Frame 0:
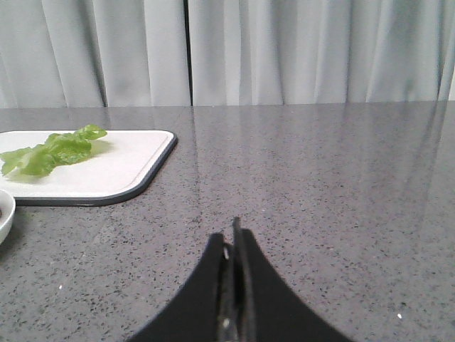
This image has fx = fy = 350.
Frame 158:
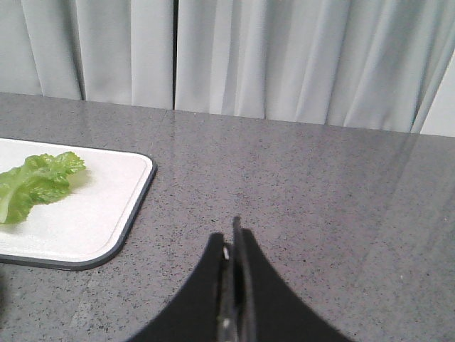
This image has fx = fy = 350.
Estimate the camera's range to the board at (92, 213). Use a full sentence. Measured from the camera, the board at (92, 213) is 0.445 m away.
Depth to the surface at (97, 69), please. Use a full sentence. Looking through the camera, the surface at (97, 69) is about 0.723 m away.
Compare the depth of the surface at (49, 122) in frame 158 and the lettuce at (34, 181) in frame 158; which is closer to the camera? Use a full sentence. Checking the surface at (49, 122) in frame 158 against the lettuce at (34, 181) in frame 158, the one with less depth is the lettuce at (34, 181) in frame 158.
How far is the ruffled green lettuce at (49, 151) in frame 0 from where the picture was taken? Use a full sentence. As far as I can tell, the ruffled green lettuce at (49, 151) in frame 0 is 0.458 m from the camera.
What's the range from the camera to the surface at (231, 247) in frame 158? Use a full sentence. From where the picture was taken, the surface at (231, 247) in frame 158 is about 0.104 m away.
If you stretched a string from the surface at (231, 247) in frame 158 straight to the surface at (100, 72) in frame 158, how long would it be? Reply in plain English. Straight-line distance, the surface at (231, 247) in frame 158 to the surface at (100, 72) in frame 158: 0.708 m.
